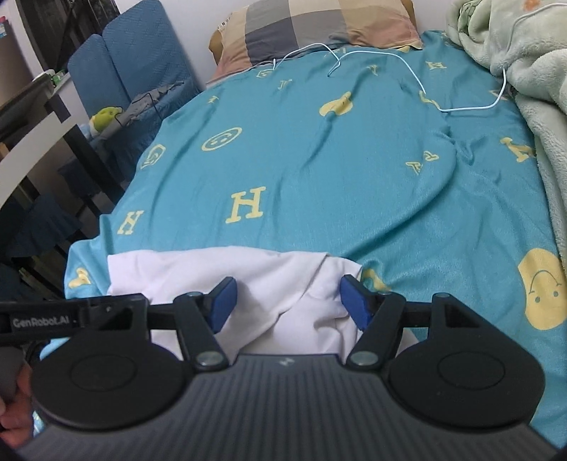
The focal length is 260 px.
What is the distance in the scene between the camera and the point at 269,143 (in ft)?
1.180

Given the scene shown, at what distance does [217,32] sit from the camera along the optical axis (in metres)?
0.876

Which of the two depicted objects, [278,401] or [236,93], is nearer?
[278,401]

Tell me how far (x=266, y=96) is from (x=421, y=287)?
1.579 feet

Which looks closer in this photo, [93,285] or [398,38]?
[93,285]

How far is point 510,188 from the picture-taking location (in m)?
0.202

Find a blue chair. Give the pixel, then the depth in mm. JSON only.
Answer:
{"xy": [130, 67], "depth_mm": 983}

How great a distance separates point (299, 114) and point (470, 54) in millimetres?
437

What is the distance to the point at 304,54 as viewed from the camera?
0.676 metres

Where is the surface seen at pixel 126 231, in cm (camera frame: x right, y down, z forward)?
(-23.1, 1.6, 32.7)

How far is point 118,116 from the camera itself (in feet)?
2.802

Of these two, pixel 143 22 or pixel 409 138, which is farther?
pixel 143 22

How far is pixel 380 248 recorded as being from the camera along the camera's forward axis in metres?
0.183

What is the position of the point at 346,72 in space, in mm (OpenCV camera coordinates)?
(126, -318, 493)

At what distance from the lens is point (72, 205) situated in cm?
120.0

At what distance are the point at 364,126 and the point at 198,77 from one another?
45.18 inches

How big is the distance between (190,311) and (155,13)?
4.592ft

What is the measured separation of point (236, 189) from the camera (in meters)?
0.305
